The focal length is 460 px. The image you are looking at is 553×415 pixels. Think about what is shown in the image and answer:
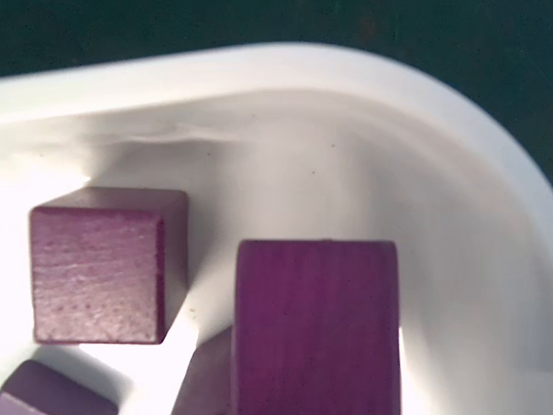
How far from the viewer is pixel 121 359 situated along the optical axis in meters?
0.138

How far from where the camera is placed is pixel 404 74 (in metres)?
0.065

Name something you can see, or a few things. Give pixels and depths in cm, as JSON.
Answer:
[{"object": "oblong purple brick", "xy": [315, 360], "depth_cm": 8.0}]

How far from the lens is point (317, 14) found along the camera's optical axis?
126 mm

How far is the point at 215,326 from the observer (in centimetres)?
13.7

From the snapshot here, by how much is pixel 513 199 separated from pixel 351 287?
30 mm

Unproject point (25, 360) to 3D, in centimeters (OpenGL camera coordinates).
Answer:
(-7.1, -4.1, -13.7)

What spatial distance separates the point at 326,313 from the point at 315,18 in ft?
0.261

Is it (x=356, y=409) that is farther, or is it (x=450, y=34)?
(x=450, y=34)

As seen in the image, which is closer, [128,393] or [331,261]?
[331,261]

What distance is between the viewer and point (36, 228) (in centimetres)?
10.1

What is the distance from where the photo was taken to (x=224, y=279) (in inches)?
5.33

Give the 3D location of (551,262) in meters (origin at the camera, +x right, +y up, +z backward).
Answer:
(0.045, -0.008, -0.073)

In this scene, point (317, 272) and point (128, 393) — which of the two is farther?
point (128, 393)

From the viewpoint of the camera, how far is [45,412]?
0.124 m

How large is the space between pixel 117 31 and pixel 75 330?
0.072 m

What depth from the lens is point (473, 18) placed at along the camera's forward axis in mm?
127

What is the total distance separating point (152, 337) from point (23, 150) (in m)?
0.060
